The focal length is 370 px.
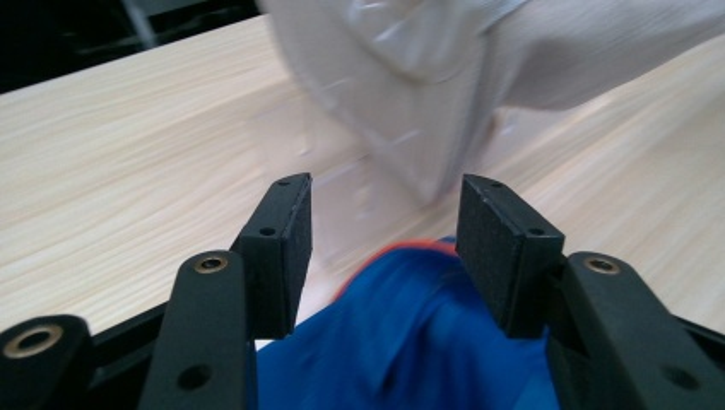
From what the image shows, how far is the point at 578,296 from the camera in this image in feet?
0.202

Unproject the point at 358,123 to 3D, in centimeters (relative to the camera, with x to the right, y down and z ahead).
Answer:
(-0.2, -4.9, 22.7)

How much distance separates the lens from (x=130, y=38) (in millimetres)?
1536

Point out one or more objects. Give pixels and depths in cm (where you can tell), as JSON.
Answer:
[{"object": "white cloth", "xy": [549, 52]}, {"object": "blue cloth", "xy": [402, 342], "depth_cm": 14.5}]

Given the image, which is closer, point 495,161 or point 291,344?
point 291,344

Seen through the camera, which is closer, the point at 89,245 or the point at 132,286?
the point at 132,286

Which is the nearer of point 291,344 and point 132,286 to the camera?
point 291,344

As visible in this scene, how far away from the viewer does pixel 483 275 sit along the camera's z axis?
0.089 meters

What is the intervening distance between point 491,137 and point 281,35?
0.143 m

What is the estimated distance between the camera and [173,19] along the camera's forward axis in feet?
5.023

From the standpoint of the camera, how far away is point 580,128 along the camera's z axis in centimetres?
28.8

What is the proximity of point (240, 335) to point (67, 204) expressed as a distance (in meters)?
0.273

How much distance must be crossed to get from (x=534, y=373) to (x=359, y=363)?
0.068 metres

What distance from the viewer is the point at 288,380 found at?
0.137m

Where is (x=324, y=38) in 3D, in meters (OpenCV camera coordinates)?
(-0.020, -0.089, 0.198)

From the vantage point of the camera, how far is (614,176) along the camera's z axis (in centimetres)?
25.3

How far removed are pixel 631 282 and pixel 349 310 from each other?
0.331 feet

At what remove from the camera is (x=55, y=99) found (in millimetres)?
341
